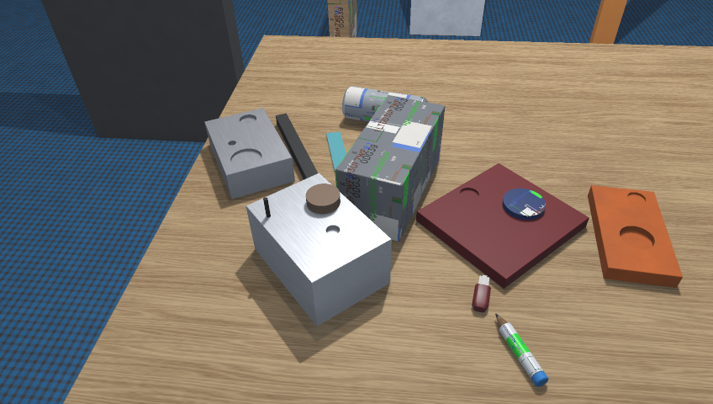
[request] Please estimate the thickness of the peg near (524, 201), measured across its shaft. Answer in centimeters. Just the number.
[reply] 5
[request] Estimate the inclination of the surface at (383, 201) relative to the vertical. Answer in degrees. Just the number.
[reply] 0
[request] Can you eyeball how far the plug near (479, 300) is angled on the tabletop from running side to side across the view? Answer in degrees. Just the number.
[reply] 73
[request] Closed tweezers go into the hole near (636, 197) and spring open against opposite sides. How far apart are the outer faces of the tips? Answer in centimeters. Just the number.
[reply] 2
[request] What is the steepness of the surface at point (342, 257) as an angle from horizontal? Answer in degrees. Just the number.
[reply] 0
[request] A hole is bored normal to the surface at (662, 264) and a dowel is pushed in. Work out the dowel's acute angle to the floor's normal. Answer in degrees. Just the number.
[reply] 0
